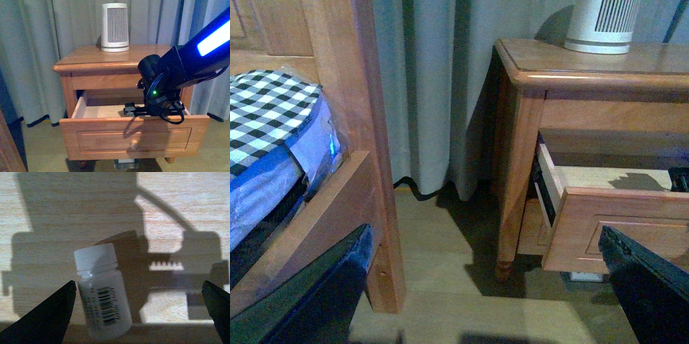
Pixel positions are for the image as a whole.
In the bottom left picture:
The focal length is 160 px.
Left of the end effector or right of it, where's the medicine bottle at pixel (x=103, y=291)?
Answer: left
